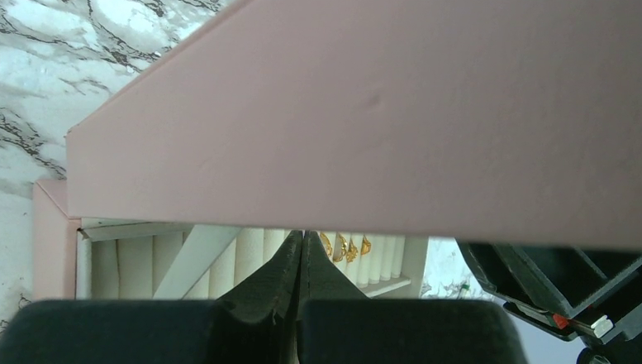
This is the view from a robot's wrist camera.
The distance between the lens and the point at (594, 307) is 15.9 centimetres.
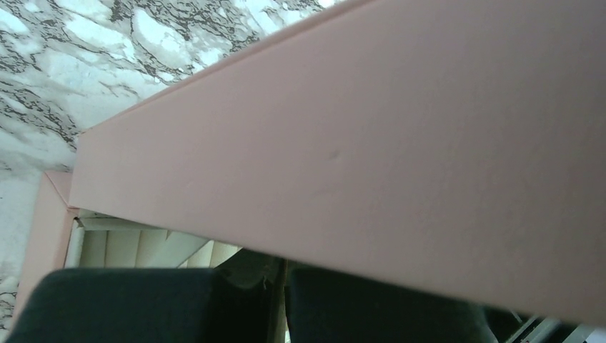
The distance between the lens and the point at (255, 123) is 5.9 centimetres.
